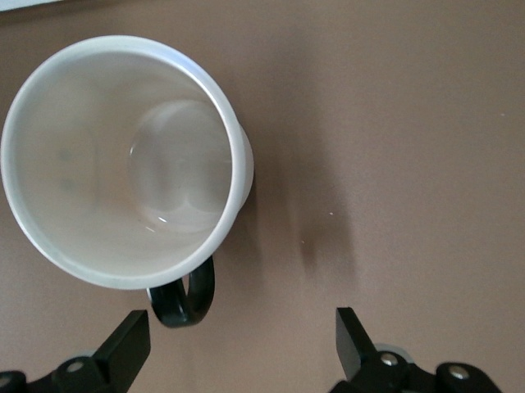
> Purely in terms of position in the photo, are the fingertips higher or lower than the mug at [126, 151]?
lower
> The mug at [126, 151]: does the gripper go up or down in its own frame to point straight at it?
up
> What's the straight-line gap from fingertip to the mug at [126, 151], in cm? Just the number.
12.8
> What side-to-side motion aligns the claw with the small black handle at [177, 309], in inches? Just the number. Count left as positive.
+1.1
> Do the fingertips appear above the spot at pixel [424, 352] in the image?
yes
